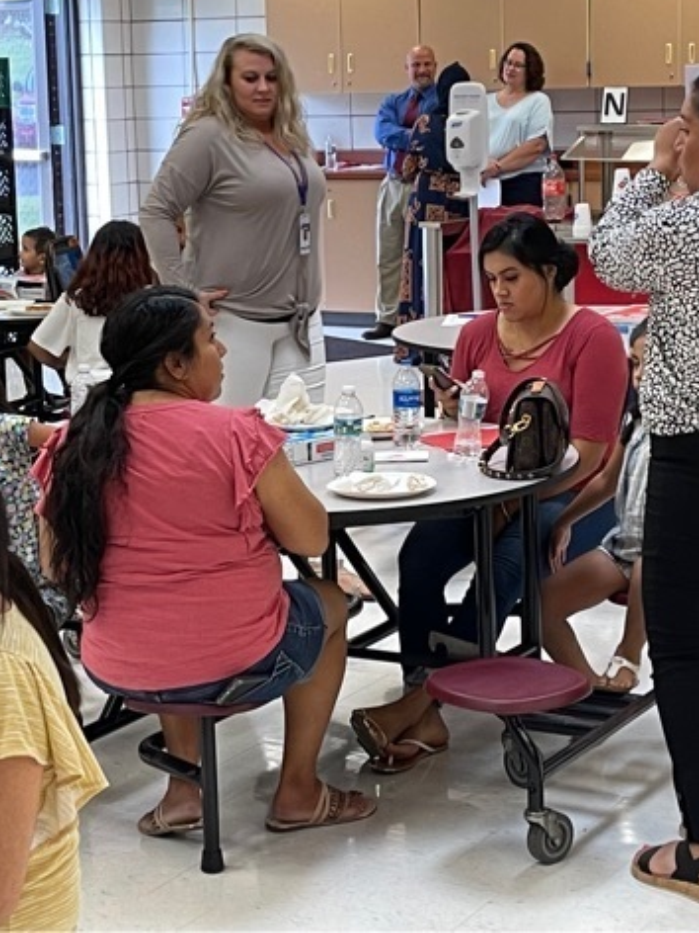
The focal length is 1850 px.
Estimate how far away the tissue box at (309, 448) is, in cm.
448.0
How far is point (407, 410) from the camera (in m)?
4.746
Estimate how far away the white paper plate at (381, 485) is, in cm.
410.2
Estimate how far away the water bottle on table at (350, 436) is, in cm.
437.5
